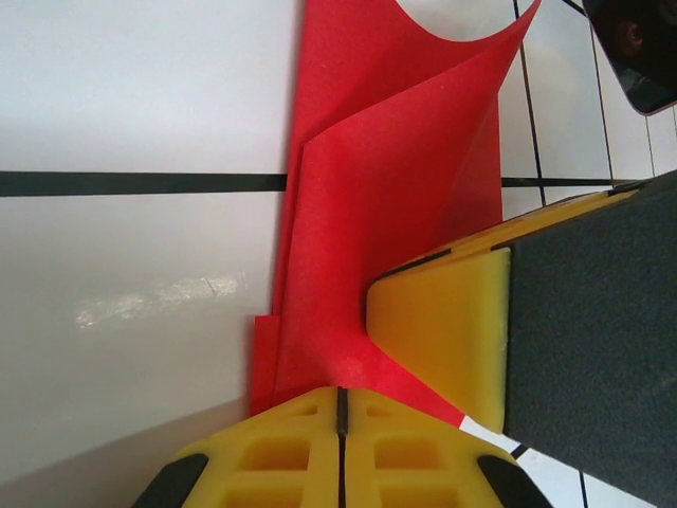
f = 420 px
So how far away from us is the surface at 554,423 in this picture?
7.3 centimetres
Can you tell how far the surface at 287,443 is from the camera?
7.0 centimetres
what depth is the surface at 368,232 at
11.0 centimetres
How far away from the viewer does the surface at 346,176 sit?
10.5 centimetres
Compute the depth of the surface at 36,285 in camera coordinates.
6.5 centimetres
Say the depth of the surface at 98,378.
6.9 centimetres
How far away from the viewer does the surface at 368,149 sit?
11.0 centimetres
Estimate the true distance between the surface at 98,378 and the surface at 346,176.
6.9 centimetres
